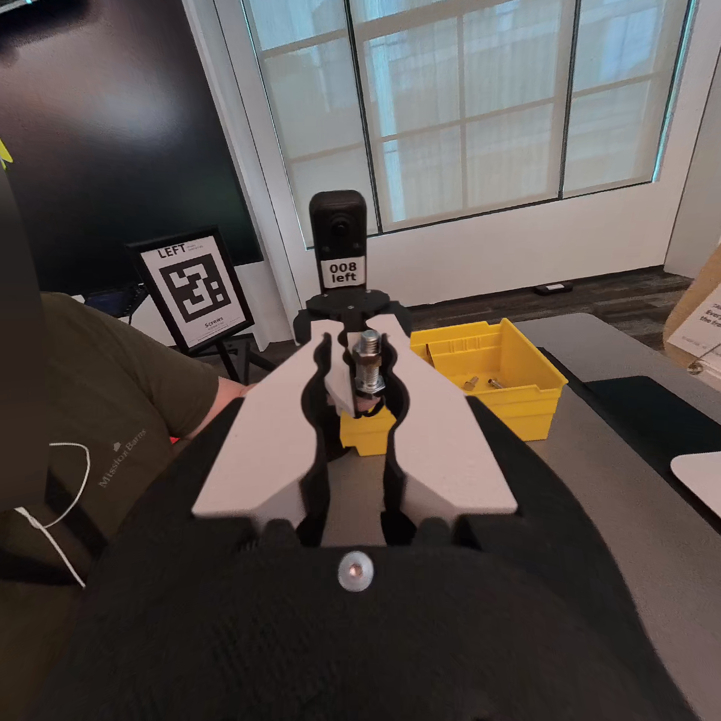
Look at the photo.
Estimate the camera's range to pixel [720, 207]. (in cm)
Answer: 222.6 cm.
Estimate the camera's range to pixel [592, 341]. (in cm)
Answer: 60.7 cm.
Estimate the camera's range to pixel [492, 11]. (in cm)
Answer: 208.9 cm.
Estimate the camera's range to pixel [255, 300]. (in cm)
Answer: 278.0 cm.
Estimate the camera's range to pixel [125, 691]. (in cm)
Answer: 3.9 cm.
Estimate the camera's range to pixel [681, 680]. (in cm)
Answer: 21.4 cm.
